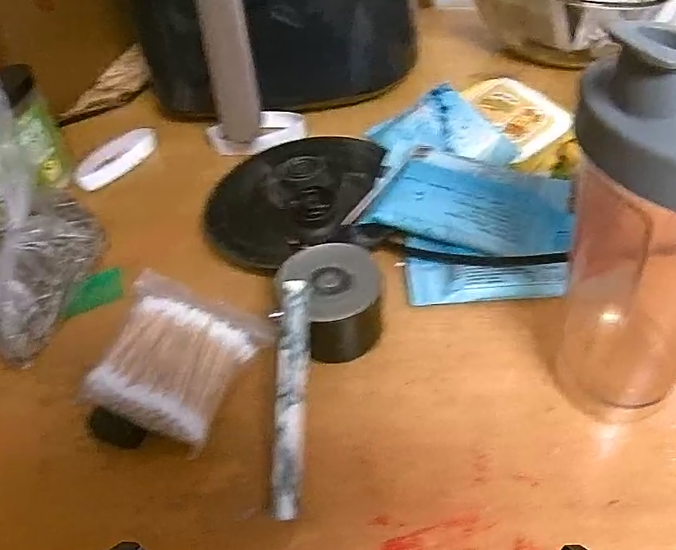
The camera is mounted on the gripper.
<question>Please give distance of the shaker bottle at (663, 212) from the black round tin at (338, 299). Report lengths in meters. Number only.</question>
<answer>0.169</answer>
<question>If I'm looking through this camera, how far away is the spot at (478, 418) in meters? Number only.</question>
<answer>0.296</answer>
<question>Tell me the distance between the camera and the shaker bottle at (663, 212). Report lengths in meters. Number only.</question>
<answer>0.188</answer>
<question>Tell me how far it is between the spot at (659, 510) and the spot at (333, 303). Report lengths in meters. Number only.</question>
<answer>0.194</answer>
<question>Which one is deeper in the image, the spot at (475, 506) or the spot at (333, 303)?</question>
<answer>spot at (333, 303)</answer>
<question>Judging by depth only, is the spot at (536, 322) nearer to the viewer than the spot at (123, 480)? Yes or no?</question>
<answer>no</answer>
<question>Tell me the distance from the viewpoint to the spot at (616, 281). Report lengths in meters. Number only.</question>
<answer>0.226</answer>
